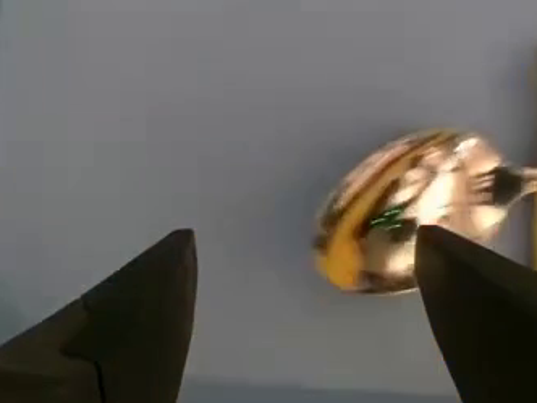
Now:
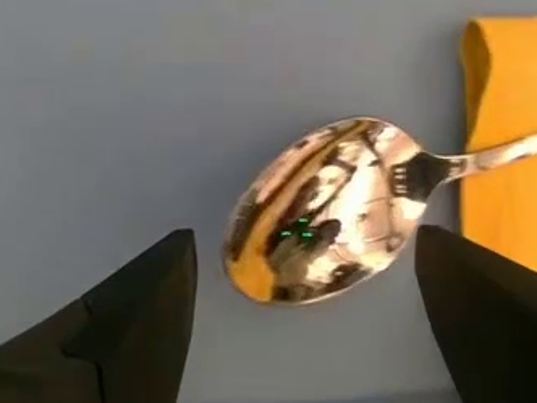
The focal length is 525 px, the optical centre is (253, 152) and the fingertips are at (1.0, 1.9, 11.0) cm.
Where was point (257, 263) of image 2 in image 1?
[345, 252]
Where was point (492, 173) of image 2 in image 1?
out of view
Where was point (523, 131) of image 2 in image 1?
out of view
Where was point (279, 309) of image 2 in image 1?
[360, 299]
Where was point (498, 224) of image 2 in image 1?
out of view
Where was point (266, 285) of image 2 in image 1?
[351, 274]
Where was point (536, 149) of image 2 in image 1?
out of view
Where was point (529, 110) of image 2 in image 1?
out of view
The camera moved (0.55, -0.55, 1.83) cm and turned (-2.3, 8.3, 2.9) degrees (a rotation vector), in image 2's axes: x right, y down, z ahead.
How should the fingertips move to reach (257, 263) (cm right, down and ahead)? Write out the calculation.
Match in image 1: (345, 252)
Lens distortion: small
With the camera's turn undone = (345, 252) rotated by (2.3, -8.3, -2.9) degrees = (272, 226)
Parallax in y = 226 - 263 = -37 px
Pixels from centre = 226 - 152 = 74 px
Depth = (focal length · move down - pixels from centre · move ahead) / parallax = (525 · (-0.55) - 74 · 1.83) / (-37) = (-288.75 - 135.42) / (-37) = -424.17 / (-37) = 11.5 cm
Right of the camera = (x - centre x) · depth / focal length = (257 - 253) · 11.5 / 525 = 0.1 cm
Down from the camera = (y - centre y) · depth / focal length = (263 - 152) · 11.5 / 525 = 2.4 cm
Offset = (right, down, depth) - fingertips = (0.1, 2.4, 11.5) - (1.0, 1.9, 11.0) = (-0.9, 0.5, 0.5) cm
Between the fingers? yes
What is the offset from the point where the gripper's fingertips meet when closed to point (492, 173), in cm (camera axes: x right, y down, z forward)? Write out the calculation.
Match in image 1: out of view, so can't triangulate
Depth by eye ≈ 15.4 cm
Right of the camera = (x - centre x) · depth / focal length = (492 - 253) · 15.4 / 525 = 7.0 cm
Down from the camera = (y - centre y) · depth / focal length = (173 - 152) · 15.4 / 525 = 0.6 cm
Offset = (right, down, depth) - fingertips = (7.0, 0.6, 15.4) - (1.0, 1.9, 11.0) = (6.0, -1.3, 4.4) cm
Between the fingers? no
